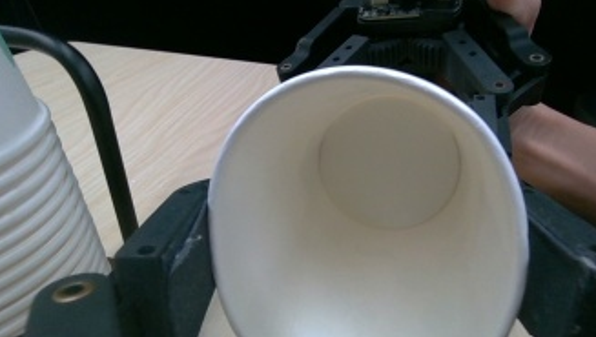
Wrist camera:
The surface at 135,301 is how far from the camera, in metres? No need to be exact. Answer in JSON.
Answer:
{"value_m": 0.07}
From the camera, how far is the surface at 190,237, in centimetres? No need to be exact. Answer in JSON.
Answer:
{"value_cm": 8}
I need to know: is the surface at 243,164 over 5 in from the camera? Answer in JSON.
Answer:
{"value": false}
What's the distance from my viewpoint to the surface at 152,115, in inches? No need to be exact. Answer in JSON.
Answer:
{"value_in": 15}
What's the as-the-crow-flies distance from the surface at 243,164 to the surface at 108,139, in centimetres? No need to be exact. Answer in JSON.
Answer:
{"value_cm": 7}
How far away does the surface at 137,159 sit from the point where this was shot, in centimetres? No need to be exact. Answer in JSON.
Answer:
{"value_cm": 32}
